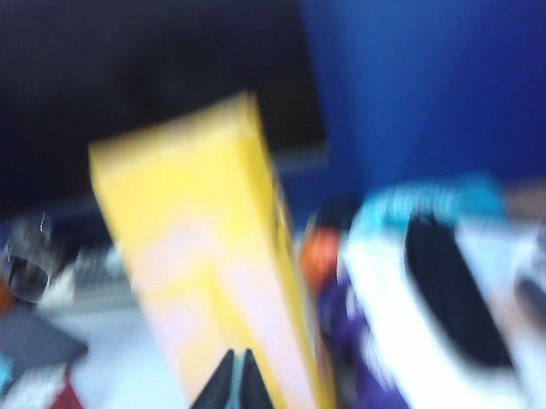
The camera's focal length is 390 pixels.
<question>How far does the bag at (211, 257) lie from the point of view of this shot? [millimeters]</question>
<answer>241 mm</answer>
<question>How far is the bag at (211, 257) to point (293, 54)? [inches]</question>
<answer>15.5 in</answer>
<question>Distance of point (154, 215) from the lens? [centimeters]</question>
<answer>23.6 cm</answer>
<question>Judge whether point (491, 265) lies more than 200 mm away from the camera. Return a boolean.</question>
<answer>true</answer>
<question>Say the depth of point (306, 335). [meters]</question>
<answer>0.278 m</answer>
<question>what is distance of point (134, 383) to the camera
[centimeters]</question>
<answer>50.4 cm</answer>
